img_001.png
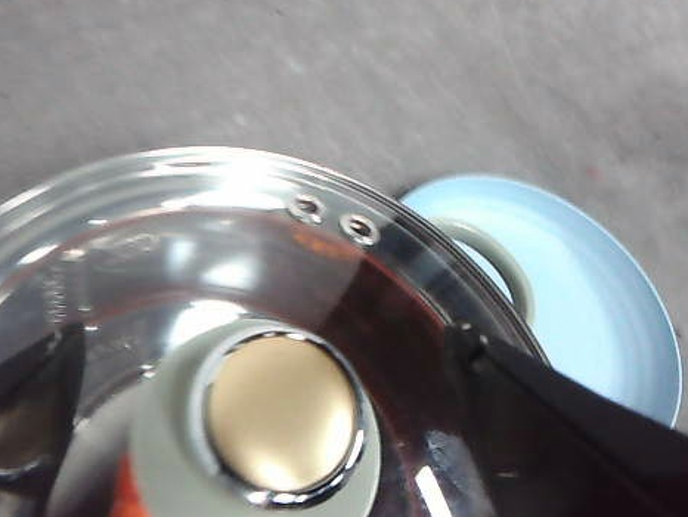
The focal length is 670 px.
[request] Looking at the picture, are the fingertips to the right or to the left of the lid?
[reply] right
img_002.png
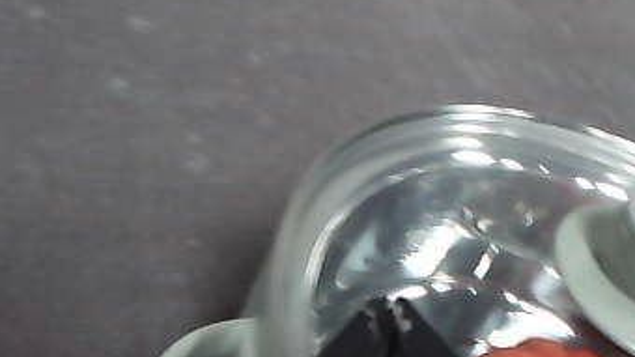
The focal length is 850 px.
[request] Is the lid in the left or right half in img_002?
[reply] right
